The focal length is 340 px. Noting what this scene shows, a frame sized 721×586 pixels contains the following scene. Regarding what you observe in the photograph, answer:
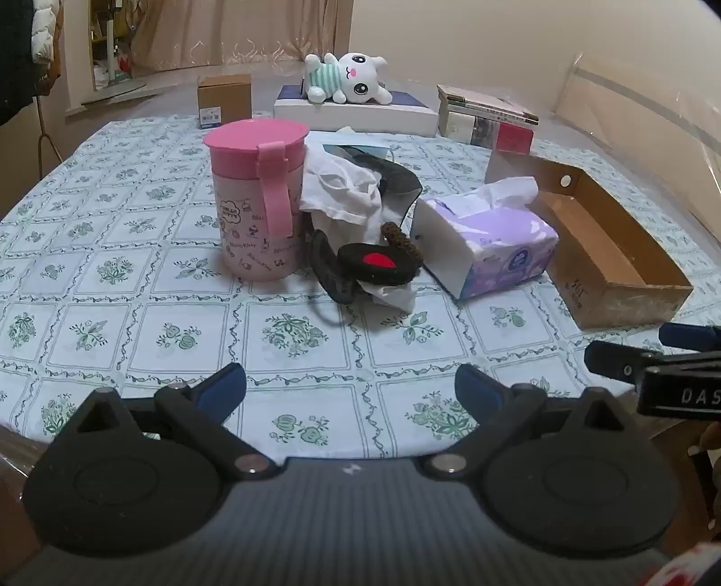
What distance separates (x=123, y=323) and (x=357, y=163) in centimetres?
28.6

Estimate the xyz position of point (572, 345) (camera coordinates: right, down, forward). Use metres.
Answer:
(0.221, 0.061, 0.280)

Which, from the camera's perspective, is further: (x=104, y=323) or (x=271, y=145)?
(x=104, y=323)

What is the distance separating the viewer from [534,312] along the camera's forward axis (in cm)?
30.9

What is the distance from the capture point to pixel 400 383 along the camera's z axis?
246 mm

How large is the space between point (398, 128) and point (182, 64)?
6.398 ft

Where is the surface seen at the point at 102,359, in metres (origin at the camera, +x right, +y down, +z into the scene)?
(-0.212, 0.063, 0.224)

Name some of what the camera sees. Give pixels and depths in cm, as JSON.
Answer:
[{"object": "purple tissue pack", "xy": [485, 246], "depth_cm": 27.4}, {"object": "open cardboard box", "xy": [618, 253], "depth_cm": 41.7}, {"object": "white cloth", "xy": [340, 192], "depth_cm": 28.9}, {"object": "white plush toy", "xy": [349, 79], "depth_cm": 60.2}, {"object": "pink lidded cup", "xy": [257, 199], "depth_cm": 25.8}]

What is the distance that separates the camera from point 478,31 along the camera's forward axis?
46.96 inches

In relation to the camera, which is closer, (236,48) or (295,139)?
(295,139)

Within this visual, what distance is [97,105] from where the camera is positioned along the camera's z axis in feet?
3.708

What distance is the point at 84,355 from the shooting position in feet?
0.729

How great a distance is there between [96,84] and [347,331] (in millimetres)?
2051

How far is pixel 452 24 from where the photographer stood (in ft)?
3.832

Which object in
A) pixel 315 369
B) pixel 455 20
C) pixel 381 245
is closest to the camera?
pixel 315 369

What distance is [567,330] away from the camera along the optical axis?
0.966 feet

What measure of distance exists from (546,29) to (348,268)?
1899 mm

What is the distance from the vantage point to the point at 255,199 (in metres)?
0.259
